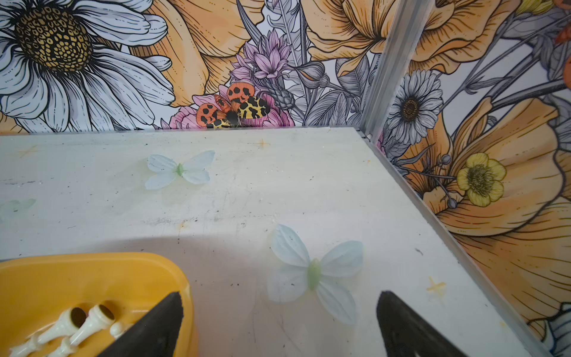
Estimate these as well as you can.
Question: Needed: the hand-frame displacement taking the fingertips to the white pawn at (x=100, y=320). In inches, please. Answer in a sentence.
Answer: To touch the white pawn at (x=100, y=320), the robot must shift its gripper 5.4 inches to the left, 2.5 inches down and 1.3 inches forward.

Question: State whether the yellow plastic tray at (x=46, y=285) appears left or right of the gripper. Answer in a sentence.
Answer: In the photo, the yellow plastic tray is found to the left of the gripper.

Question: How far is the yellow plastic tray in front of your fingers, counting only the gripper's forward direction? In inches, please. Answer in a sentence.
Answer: For the fingertips to be even with the yellow plastic tray, the arm must advance 1.5 inches.

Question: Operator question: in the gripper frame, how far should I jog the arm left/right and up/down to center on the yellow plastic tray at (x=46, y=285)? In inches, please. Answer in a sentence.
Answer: To line the gripper up with the yellow plastic tray at (x=46, y=285) in its own frame, it should move 6.5 inches to the left and 1.3 inches down.

